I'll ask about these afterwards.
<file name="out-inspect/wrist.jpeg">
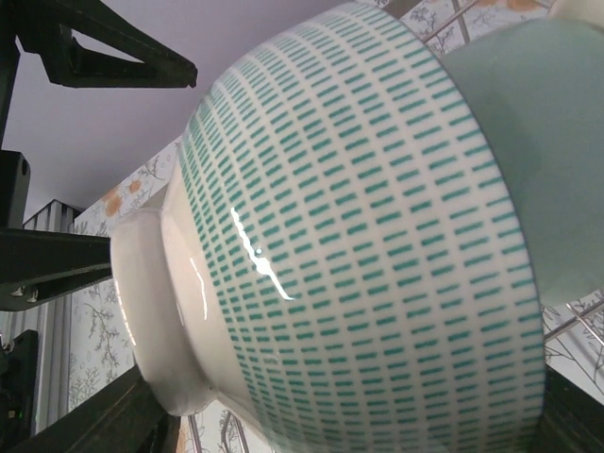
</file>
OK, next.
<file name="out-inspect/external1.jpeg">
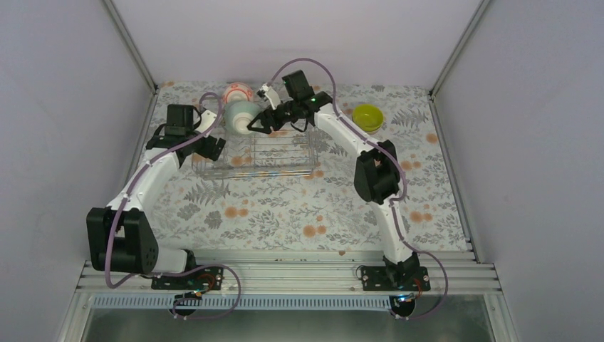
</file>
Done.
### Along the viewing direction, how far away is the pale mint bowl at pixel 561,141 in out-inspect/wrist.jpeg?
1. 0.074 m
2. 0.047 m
1

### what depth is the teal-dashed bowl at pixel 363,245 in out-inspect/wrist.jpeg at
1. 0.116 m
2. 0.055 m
2

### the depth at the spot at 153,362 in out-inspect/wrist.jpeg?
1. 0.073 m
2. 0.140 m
1

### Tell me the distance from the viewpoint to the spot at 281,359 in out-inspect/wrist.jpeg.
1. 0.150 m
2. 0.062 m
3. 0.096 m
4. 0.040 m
2

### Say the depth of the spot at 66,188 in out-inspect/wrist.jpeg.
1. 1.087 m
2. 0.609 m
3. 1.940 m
2

